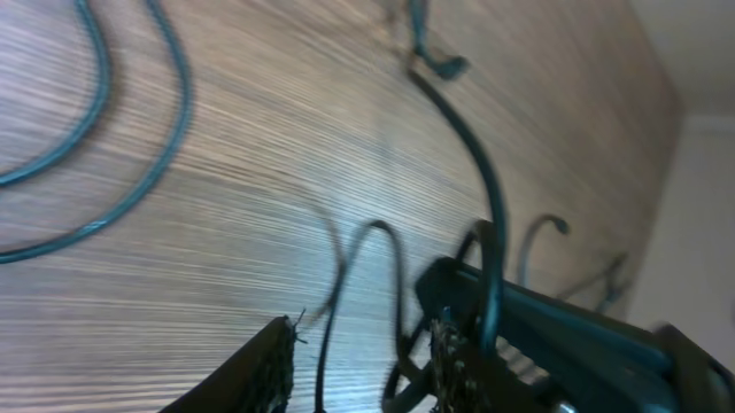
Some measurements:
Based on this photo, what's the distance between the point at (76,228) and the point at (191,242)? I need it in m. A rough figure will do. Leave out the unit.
0.06
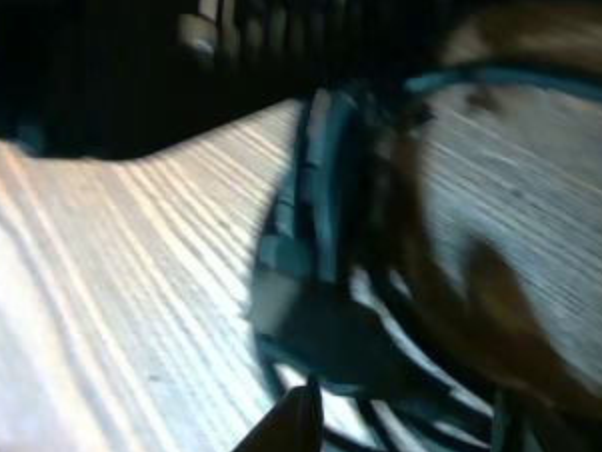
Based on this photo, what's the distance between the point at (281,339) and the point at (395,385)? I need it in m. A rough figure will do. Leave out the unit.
0.03
